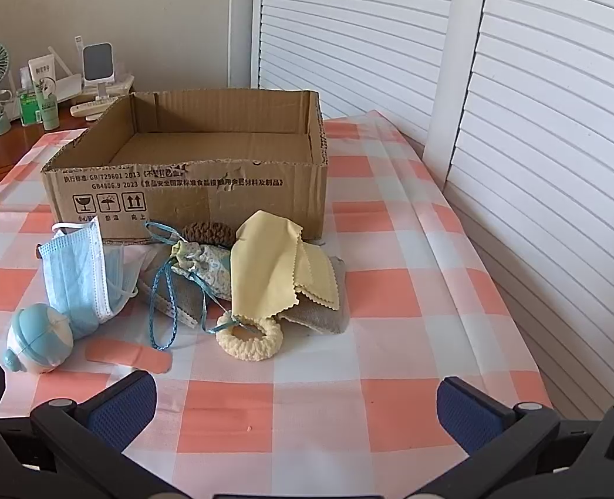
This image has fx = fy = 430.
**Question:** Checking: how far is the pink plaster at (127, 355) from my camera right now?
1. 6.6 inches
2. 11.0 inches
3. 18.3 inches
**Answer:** 2

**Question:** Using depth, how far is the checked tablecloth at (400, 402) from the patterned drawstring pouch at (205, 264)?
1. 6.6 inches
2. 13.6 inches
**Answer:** 1

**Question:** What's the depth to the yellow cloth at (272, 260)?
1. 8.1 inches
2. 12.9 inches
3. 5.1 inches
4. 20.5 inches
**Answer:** 2

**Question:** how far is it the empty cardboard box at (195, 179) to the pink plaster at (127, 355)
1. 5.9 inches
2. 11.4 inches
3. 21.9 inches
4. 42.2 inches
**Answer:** 1

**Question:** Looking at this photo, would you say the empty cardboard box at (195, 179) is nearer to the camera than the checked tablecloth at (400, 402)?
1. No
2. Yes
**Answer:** 1

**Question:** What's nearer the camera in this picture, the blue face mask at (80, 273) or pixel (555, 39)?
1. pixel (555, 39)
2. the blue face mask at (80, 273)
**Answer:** 2

